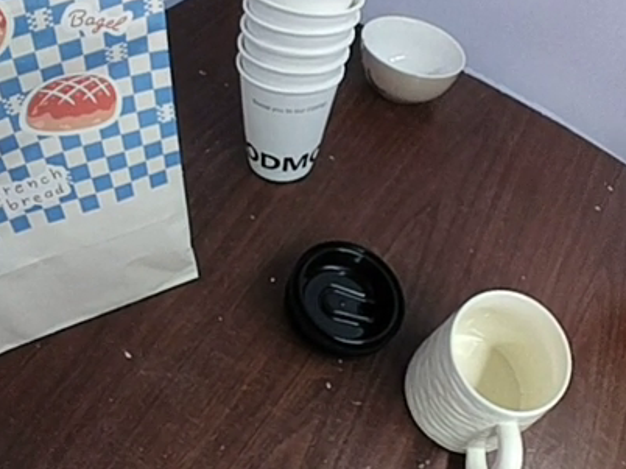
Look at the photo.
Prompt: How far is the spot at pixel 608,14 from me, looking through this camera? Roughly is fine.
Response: About 54 cm from the camera.

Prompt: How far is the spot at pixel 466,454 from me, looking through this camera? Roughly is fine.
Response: About 34 cm from the camera.

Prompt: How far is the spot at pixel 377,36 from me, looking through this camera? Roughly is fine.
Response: About 56 cm from the camera.

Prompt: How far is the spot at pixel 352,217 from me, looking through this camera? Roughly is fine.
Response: About 47 cm from the camera.

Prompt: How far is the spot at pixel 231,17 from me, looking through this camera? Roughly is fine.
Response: About 64 cm from the camera.

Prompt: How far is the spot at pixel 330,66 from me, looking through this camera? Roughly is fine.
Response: About 38 cm from the camera.

